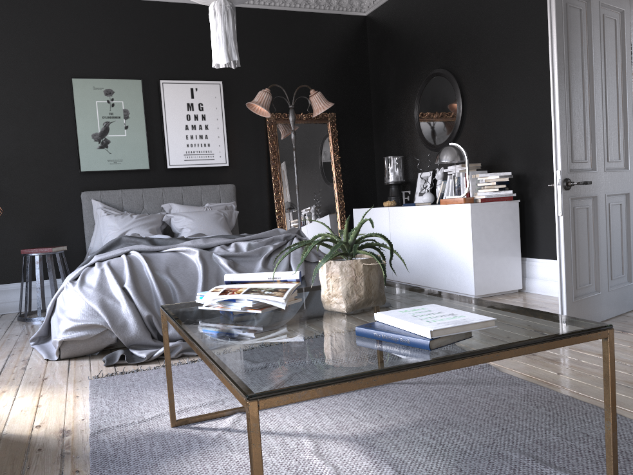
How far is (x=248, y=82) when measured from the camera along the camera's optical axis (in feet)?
24.1

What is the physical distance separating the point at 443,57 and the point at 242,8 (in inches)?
105

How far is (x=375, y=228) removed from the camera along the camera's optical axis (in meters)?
6.83

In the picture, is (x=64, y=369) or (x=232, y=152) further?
(x=232, y=152)

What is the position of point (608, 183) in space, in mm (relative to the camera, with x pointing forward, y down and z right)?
(4079, -384, 2088)

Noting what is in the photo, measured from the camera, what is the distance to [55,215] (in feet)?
21.4

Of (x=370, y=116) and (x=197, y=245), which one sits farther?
(x=370, y=116)

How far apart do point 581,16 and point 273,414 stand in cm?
328

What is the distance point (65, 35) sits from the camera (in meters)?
6.51

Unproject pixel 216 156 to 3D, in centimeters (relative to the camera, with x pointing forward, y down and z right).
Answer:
(715, -102, -125)

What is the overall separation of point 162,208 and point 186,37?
2.13 metres

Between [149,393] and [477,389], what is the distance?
1.73 metres

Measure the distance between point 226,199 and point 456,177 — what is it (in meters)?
2.86

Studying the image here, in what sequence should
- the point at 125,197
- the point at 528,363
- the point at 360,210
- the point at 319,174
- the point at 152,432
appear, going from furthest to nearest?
the point at 319,174, the point at 360,210, the point at 125,197, the point at 528,363, the point at 152,432

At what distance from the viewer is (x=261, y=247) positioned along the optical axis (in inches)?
184

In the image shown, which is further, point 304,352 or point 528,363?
point 528,363

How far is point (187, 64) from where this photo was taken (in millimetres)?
7033

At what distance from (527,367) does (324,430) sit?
1.33m

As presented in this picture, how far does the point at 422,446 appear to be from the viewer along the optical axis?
2201mm

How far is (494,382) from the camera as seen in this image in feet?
9.47

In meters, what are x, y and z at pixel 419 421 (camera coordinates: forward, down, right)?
(2.45, 0.79, 0.44)

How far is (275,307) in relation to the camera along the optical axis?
2.12m

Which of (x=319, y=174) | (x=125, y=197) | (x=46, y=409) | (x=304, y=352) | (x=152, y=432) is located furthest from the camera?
(x=319, y=174)
